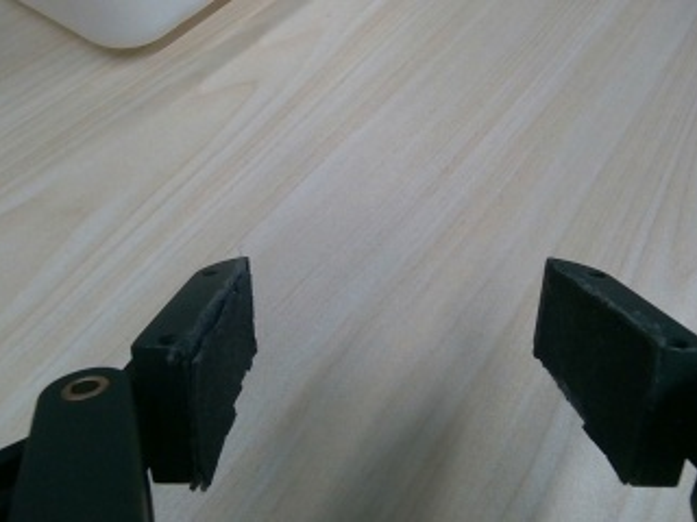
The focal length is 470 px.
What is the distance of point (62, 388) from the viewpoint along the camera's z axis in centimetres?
6.7

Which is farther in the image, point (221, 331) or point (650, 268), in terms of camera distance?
point (650, 268)

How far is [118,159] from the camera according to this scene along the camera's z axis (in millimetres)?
170

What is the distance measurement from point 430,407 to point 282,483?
0.142 ft

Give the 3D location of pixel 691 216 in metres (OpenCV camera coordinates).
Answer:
(0.117, -0.015, 0.158)

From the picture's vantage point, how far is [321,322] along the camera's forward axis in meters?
0.140

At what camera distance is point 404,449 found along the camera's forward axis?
123mm

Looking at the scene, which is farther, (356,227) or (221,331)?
(356,227)

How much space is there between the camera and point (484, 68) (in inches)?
7.64

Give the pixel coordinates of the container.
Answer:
[116,16]

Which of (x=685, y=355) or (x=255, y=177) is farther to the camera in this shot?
(x=255, y=177)

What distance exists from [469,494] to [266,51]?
180 millimetres

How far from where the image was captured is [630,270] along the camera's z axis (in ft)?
0.487

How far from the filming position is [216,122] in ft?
0.587

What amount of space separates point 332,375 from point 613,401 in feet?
0.245

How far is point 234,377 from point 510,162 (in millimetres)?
130

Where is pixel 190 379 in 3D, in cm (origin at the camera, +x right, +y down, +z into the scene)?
(-2.2, 1.7, 6.7)

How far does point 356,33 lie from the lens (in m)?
0.205
